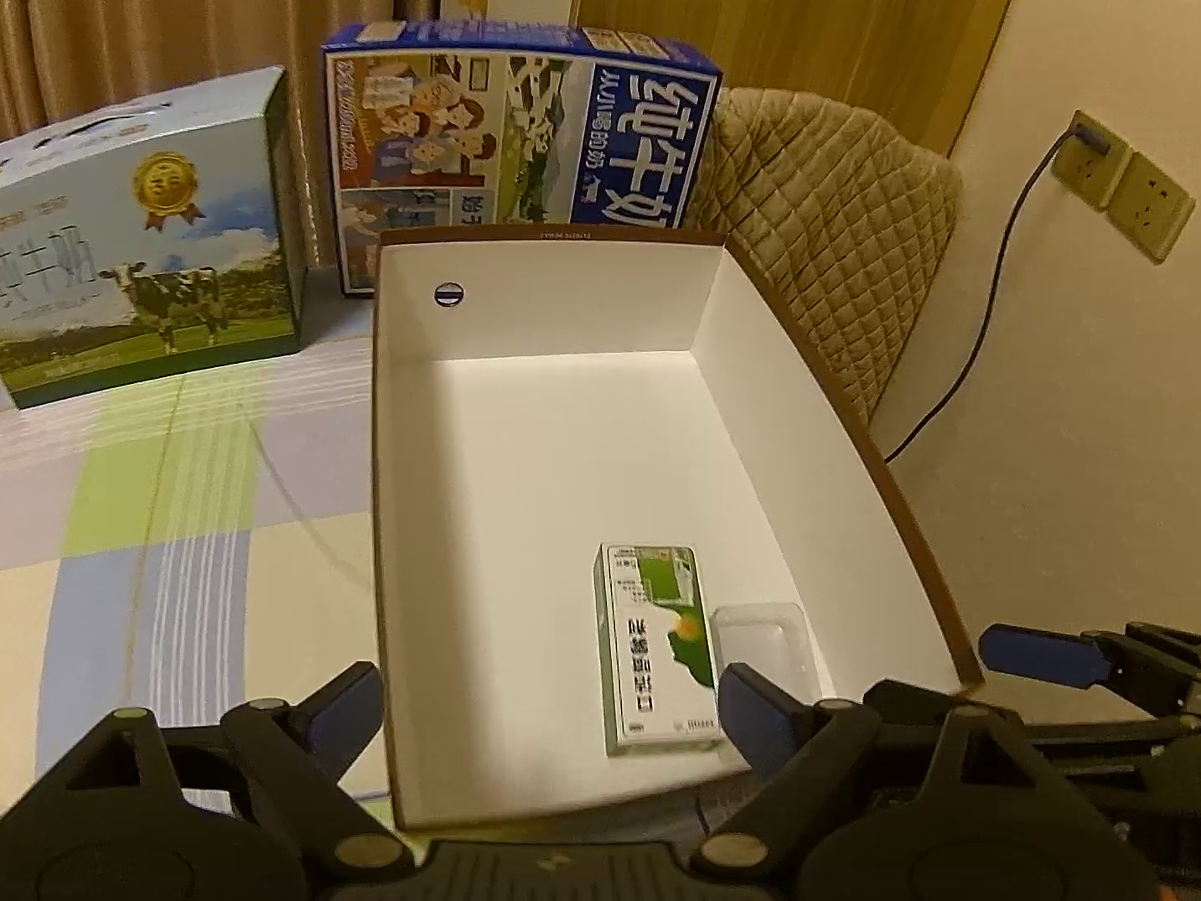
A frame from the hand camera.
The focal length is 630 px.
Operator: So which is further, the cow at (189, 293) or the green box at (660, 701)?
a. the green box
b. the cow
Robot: b
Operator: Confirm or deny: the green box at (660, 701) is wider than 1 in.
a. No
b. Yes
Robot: b
